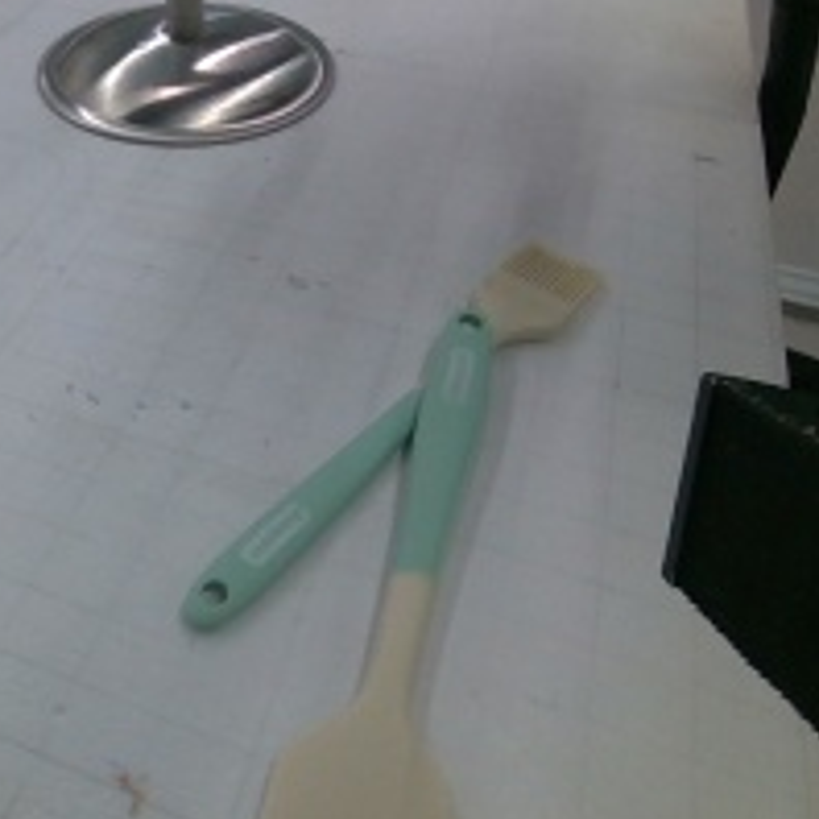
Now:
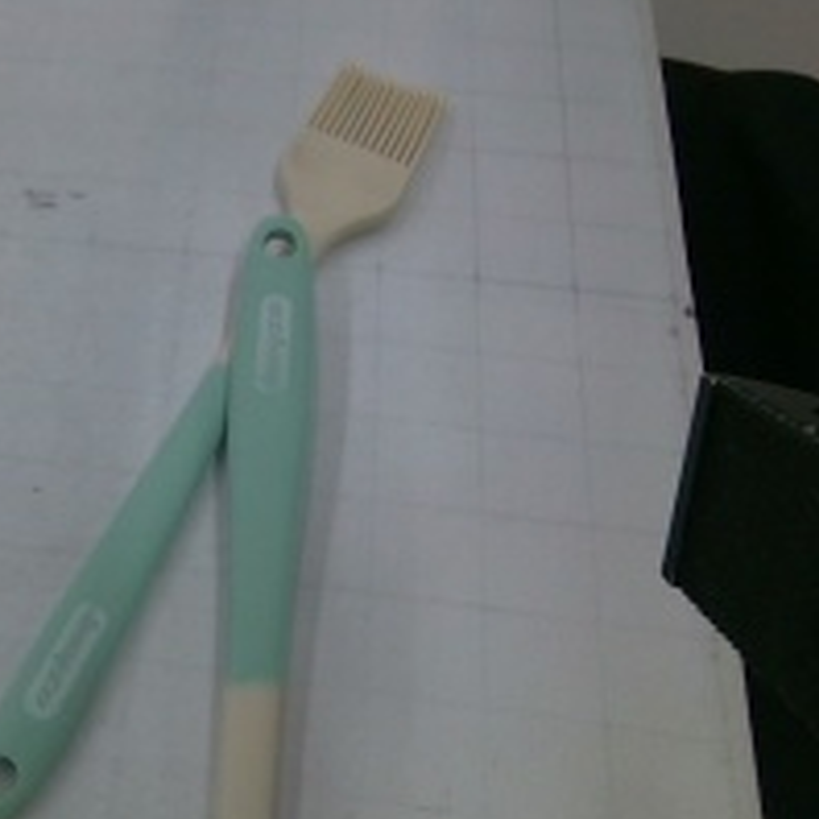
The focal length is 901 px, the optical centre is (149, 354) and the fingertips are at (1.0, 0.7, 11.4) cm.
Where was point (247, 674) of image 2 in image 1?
[411, 566]
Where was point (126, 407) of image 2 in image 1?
[340, 408]
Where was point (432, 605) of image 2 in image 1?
[558, 574]
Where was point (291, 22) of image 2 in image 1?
[494, 214]
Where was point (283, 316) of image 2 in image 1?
[467, 362]
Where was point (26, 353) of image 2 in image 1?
[273, 364]
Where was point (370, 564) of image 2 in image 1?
[511, 538]
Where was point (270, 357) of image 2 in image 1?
[454, 384]
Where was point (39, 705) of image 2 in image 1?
[252, 556]
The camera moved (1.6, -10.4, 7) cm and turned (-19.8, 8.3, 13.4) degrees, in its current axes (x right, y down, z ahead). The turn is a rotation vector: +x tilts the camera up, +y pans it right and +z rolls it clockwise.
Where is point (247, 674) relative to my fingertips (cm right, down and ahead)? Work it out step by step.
Match in image 1: (411, 566)
Lens distortion: small
With the camera's turn undone = (411, 566) rotated by (19.8, -8.3, -13.4) degrees = (276, 202)
Parallax in y = 202 - 674 = -472 px
Pixels from centre = 202 - 354 = -152 px
Depth = (focal length * move down - pixels from centre * move ahead) / parallax = (901 * (-10.4) - (-152) * 7) / (-472) = (-9370.4 - (-1064)) / (-472) = -8306.4 / (-472) = 17.6 cm
Right of the camera = (x - centre x) * depth / focal length = (247 - 149) * 17.6 / 901 = 1.9 cm
Down from the camera = (y - centre y) * depth / focal length = (674 - 354) * 17.6 / 901 = 6.3 cm
Offset = (right, down, depth) - fingertips = (1.9, 6.3, 17.6) - (1.0, 0.7, 11.4) = (0.9, 5.6, 6.2) cm
Is that point where the fingertips would close? no
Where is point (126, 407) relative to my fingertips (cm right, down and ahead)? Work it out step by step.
Match in image 1: (340, 408)
Lens distortion: small
With the camera's turn undone = (340, 408) rotated by (19.8, -8.3, -13.4) degrees = (183, 61)
Parallax in y = 61 - 407 = -346 px
Pixels from centre = 61 - 354 = -293 px
Depth = (focal length * move down - pixels from centre * move ahead) / parallax = (901 * (-10.4) - (-293) * 7) / (-346) = (-9370.4 - (-2051)) / (-346) = -7319.4 / (-346) = 21.2 cm
Right of the camera = (x - centre x) * depth / focal length = (126 - 149) * 21.2 / 901 = -0.5 cm
Down from the camera = (y - centre y) * depth / focal length = (407 - 354) * 21.2 / 901 = 1.2 cm
Offset = (right, down, depth) - fingertips = (-0.5, 1.2, 21.2) - (1.0, 0.7, 11.4) = (-1.5, 0.5, 9.8) cm
Is that point where the fingertips would close? no
